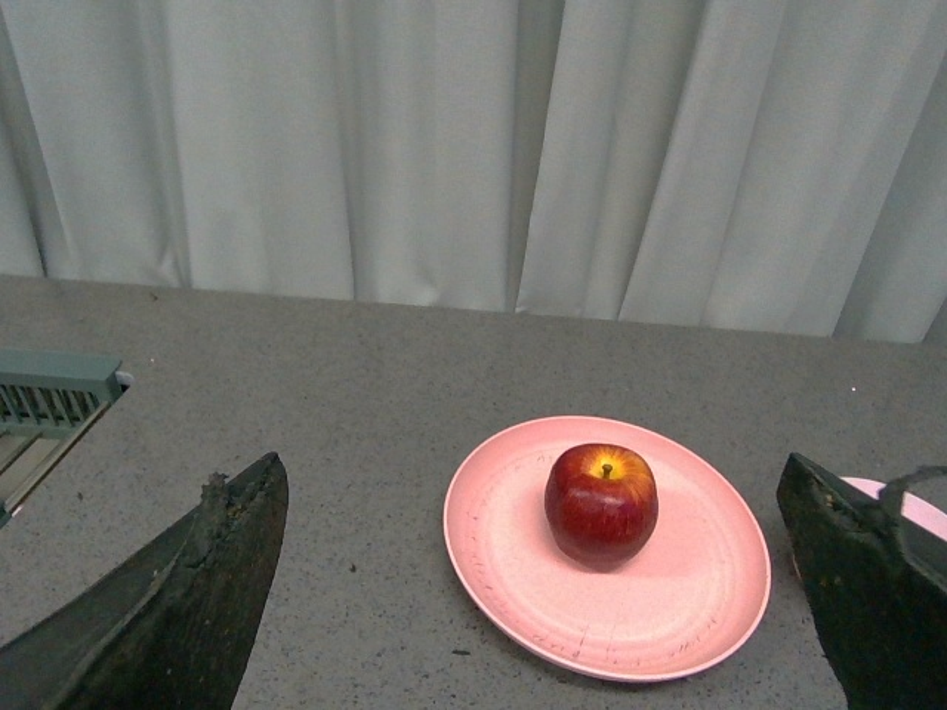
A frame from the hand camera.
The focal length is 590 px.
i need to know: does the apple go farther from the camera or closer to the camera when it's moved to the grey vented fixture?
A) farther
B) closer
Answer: A
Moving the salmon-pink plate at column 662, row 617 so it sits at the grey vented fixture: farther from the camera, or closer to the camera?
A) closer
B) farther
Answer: B
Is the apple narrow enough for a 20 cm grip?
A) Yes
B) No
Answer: A
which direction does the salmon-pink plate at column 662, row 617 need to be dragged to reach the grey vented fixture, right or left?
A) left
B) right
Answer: A
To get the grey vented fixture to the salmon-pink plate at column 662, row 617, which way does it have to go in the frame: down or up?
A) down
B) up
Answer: A
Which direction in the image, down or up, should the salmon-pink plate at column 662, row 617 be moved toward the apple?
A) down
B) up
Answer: B
